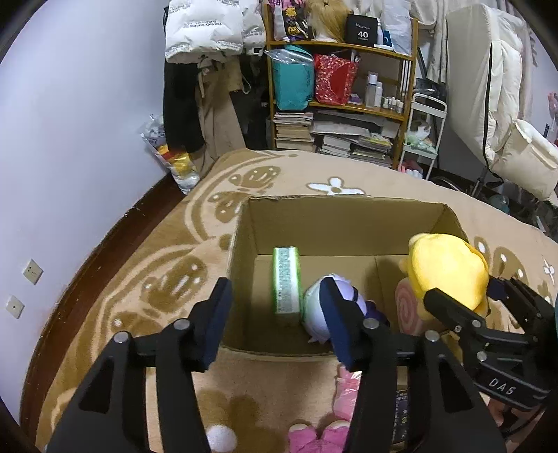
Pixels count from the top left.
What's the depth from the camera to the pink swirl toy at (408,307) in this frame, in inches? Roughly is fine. 8 inches
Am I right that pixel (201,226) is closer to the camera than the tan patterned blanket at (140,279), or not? No
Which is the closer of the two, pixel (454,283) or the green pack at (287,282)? Pixel (454,283)
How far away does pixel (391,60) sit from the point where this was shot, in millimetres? 783 millimetres
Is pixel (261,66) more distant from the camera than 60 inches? No
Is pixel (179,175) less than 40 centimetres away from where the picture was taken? No
